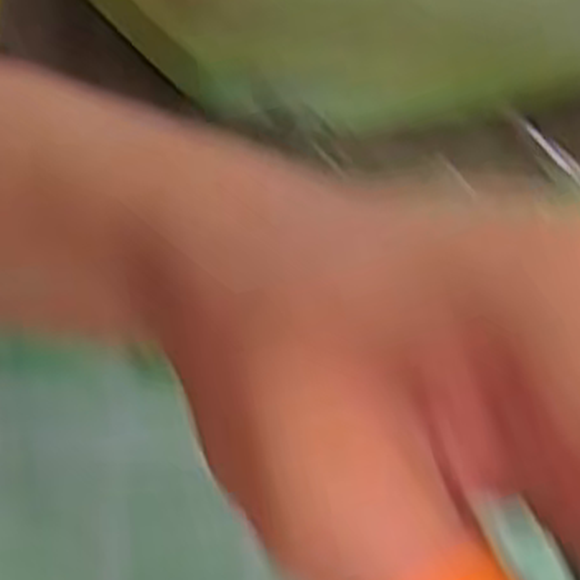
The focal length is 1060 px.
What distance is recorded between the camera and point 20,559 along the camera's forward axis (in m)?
0.311

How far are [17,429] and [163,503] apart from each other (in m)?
0.048

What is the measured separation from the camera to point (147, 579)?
1.025 feet

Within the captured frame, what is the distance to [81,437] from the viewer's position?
0.323 m

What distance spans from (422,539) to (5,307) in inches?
5.24

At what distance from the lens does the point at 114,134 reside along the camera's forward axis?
0.230 m

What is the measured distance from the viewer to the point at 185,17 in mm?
368

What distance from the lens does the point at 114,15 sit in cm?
39.7

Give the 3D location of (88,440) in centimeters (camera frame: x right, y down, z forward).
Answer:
(-5.9, 4.3, 32.3)

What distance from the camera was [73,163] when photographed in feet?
0.751

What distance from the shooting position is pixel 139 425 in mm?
325

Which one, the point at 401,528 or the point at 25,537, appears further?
the point at 25,537

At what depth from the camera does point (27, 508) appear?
1.034 ft

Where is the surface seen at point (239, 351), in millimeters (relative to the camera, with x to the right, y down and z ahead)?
(-8, 10, 177)

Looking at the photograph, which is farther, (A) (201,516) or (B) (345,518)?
(A) (201,516)

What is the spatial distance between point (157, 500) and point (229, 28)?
6.46 inches

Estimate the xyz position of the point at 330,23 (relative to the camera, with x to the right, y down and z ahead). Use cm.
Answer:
(1.4, -9.6, 37.3)

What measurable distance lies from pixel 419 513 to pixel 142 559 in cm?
17.5

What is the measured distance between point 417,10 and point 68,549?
21.3 centimetres

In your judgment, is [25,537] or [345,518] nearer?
[345,518]
